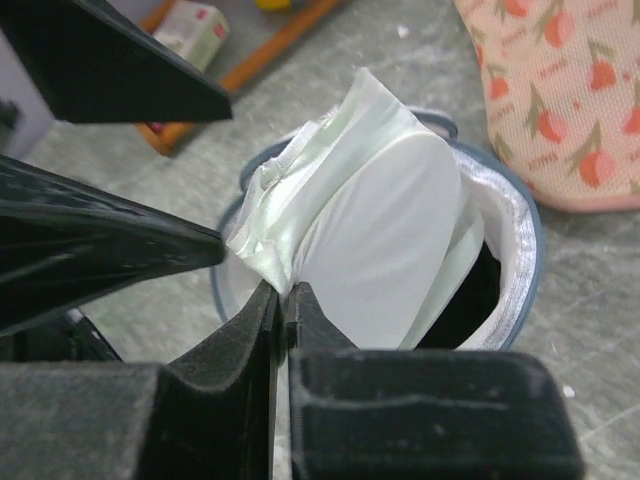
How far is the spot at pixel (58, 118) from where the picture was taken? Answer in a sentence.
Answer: The spot at pixel (58, 118) sits 18.0 centimeters from the camera.
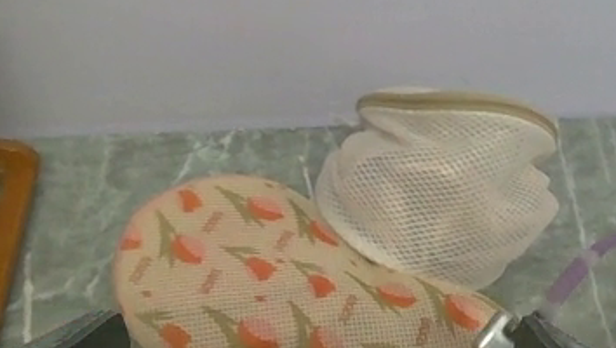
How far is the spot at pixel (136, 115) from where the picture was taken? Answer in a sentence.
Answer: The spot at pixel (136, 115) sits 64.8 centimeters from the camera.
